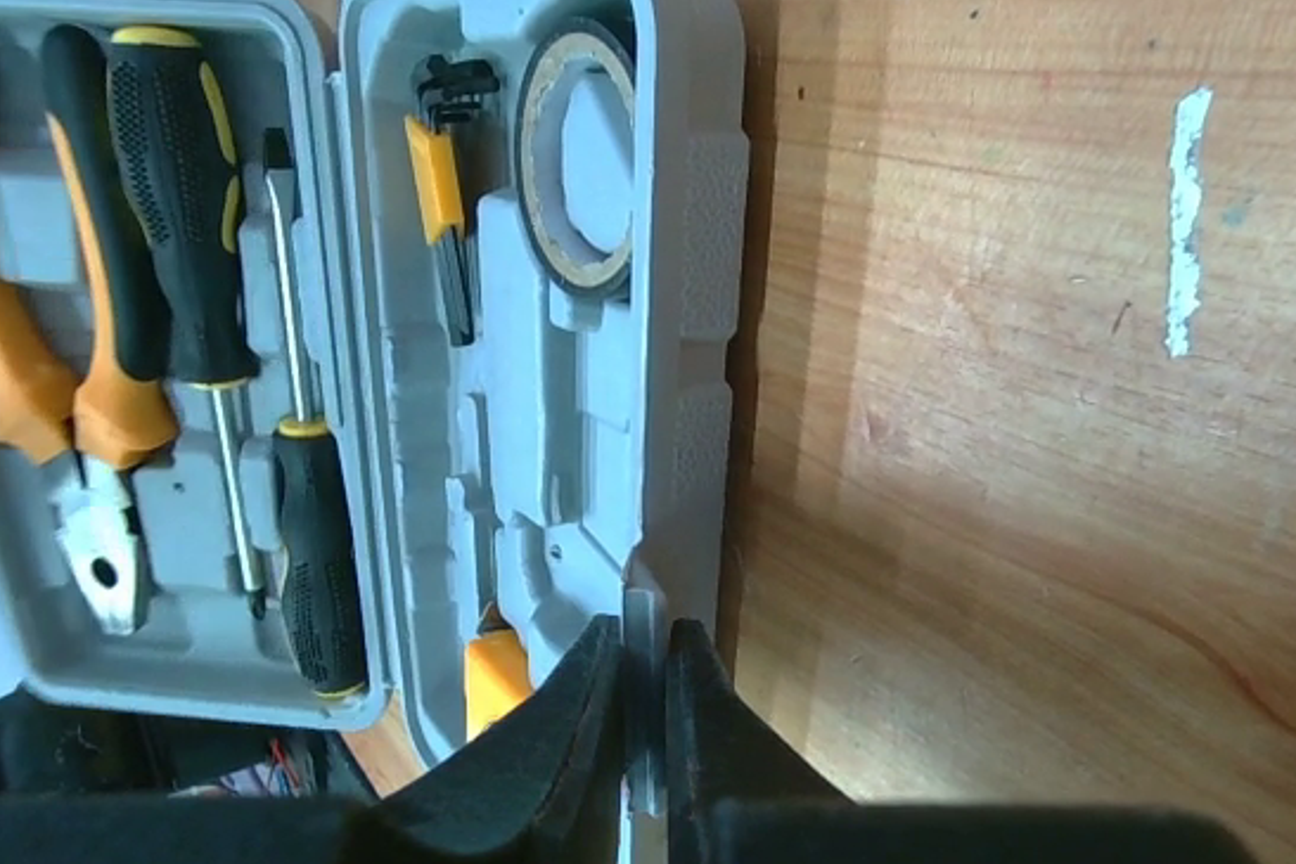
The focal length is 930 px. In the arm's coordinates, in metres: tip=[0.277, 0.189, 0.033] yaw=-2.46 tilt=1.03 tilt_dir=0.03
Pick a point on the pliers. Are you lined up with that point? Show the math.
Pliers: at (84, 432)
Where the gripper would land if lowered straight down: (758, 606)
Error right in the picture: about -0.179 m
Error up in the picture: about 0.010 m
Picture right, in the arm's axes = (cos(yaw), sin(yaw)) = (cos(-2.46), sin(-2.46)) = (-0.777, -0.630)
Picture up, in the arm's axes = (-sin(yaw), cos(yaw)) = (0.630, -0.777)
Move = error right * picture right + error up * picture up = -0.179 * (-0.777, -0.630) + 0.010 * (0.630, -0.777) = (0.145, 0.105) m
Target = tip + move = (0.277, 0.189) + (0.145, 0.105) = (0.422, 0.294) m
Length of the move = sqrt(0.145^2 + 0.105^2) = 0.179 m
Lined up (within 0.02 m)? 0.179 >= 0.02, so no
